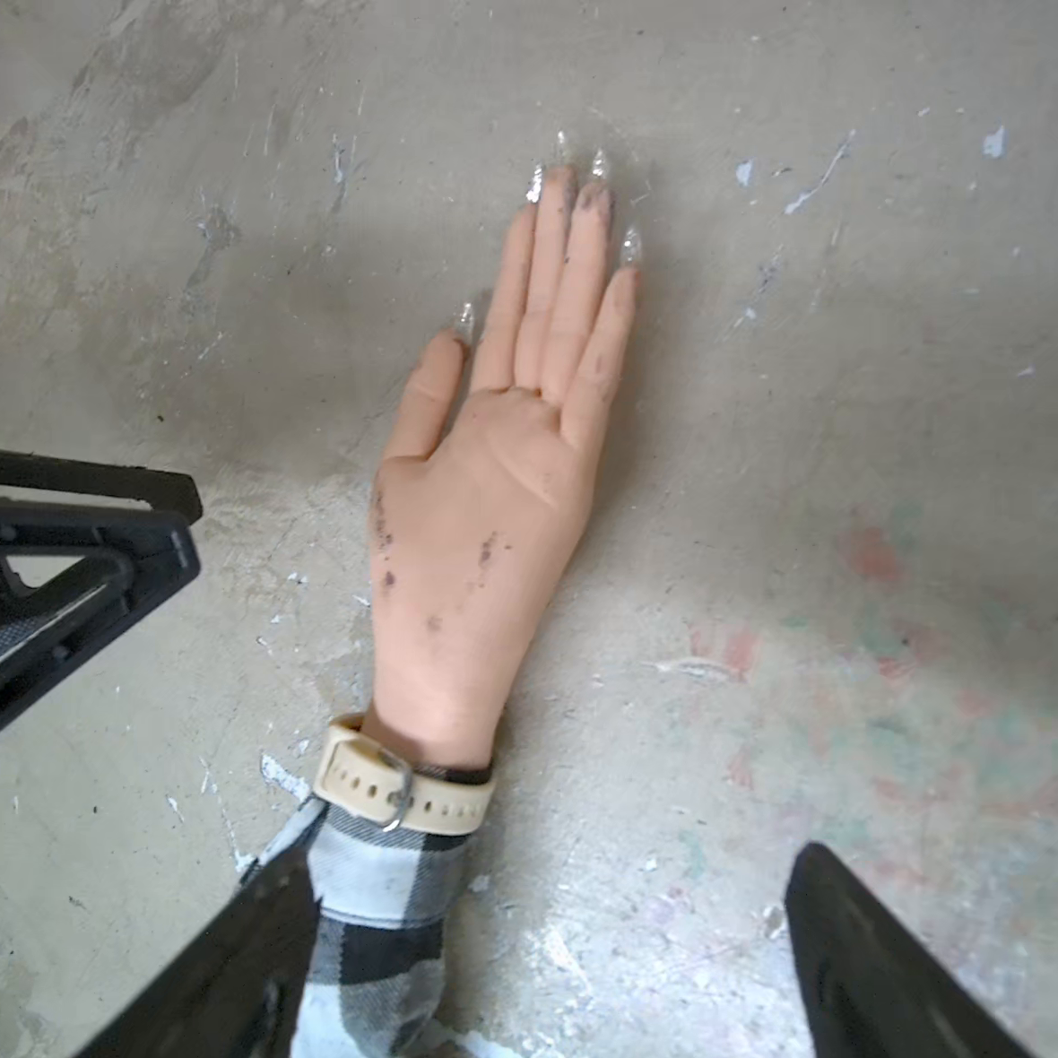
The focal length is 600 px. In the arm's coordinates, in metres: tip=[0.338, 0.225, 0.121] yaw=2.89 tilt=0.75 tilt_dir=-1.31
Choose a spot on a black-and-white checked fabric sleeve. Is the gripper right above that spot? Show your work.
Black-and-white checked fabric sleeve: pixel (385, 880)
Going straight down, the gripper lands at: (691, 763)
Gap right in the picture ~ -0.080 m
Gap up in the picture ~ -0.030 m
Picture right, in the arm's axes = (cos(yaw), sin(yaw)) = (cos(2.89), sin(2.89)) = (-0.969, 0.249)
Picture up, in the arm's axes = (-sin(yaw), cos(yaw)) = (-0.249, -0.969)
Move = gap right * picture right + gap up * picture up = -0.080 * (-0.969, 0.249) + (-0.030) * (-0.249, -0.969) = (0.085, 0.009) m
Target = tip + move = (0.338, 0.225) + (0.085, 0.009) = (0.423, 0.234) m
Length of the move = sqrt(0.085**2 + 0.009**2) = 0.085 m
Lined up (within 0.02 m)? 0.085 >= 0.02, so no
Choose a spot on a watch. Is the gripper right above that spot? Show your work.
Watch: pixel (367, 778)
Going straight down, the gripper lands at: (691, 763)
Gap right in the picture ~ -0.084 m
Gap up in the picture ~ -0.002 m
Picture right, in the arm's axes = (cos(yaw), sin(yaw)) = (cos(2.89), sin(2.89)) = (-0.969, 0.249)
Picture up, in the arm's axes = (-sin(yaw), cos(yaw)) = (-0.249, -0.969)
Move = gap right * picture right + gap up * picture up = -0.084 * (-0.969, 0.249) + (-0.002) * (-0.249, -0.969) = (0.082, -0.019) m
Target = tip + move = (0.338, 0.225) + (0.082, -0.019) = (0.420, 0.206) m
Length of the move = sqrt(0.082**2 + (-0.019)**2) = 0.084 m
Lined up (within 0.02 m)? 0.084 >= 0.02, so no
